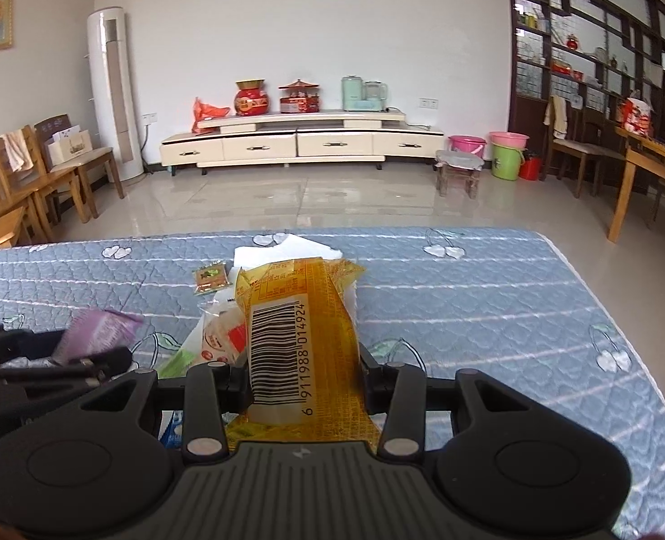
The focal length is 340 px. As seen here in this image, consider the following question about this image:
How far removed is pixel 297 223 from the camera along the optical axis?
171.1 cm

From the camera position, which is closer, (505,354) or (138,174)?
(505,354)

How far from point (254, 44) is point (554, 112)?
8.307 feet

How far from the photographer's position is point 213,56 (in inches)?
83.07

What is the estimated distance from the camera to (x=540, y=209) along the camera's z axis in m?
1.895

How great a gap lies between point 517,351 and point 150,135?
3.020m

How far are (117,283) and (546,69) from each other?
3470 millimetres

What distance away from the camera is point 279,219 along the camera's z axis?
1.750m

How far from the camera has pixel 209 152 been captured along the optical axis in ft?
7.612

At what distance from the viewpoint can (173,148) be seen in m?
2.289

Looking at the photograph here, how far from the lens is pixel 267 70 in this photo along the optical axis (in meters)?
2.210

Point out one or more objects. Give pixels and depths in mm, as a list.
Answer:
- yellow snack packet (301,334): 121 mm

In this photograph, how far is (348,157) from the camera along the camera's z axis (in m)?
2.392

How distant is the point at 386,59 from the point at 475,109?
0.853m

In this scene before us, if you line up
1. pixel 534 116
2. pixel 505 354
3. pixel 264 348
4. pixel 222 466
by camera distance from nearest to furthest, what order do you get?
pixel 222 466 → pixel 264 348 → pixel 505 354 → pixel 534 116

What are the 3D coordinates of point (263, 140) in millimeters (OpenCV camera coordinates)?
(-496, -951, 2289)

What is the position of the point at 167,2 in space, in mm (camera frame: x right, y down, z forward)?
(-1270, -2170, 1787)

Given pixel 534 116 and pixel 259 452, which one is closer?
pixel 259 452
